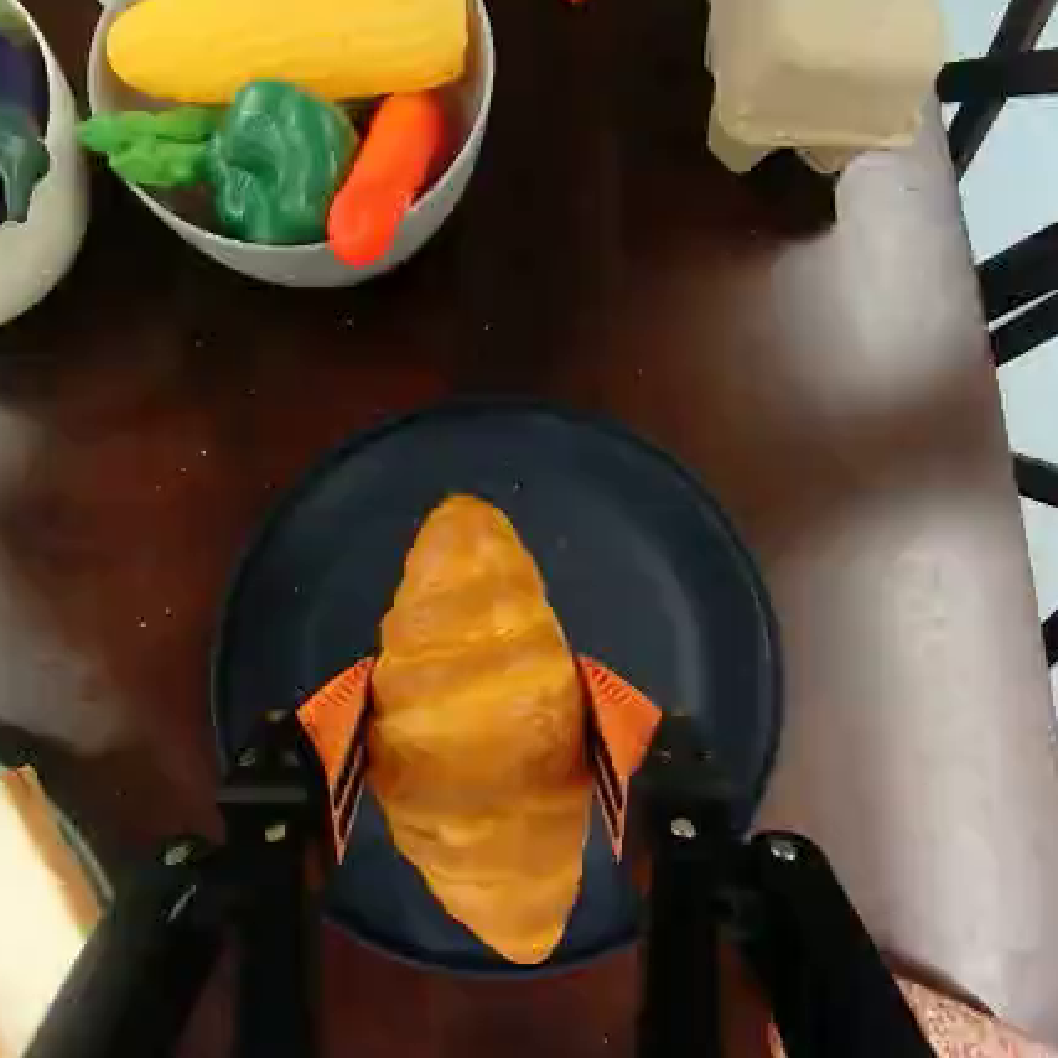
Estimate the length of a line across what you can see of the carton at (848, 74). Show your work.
True size ≈ 9.5 cm
Edges: (709, 74), (937, 74)
Apparent size = 937 - 709 = 228 px
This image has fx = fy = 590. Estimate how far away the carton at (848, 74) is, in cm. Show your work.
Distance from the camera = focal length · true size / apparent size = 590 · 9.5 / 228 = 24.6 cm
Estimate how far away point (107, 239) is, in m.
0.297
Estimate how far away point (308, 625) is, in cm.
27.6
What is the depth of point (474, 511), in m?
0.168
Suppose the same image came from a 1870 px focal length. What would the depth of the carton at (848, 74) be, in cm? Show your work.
Distance from the camera = focal length · true size / apparent size = 1870 · 9.5 / 228 = 77.9 cm
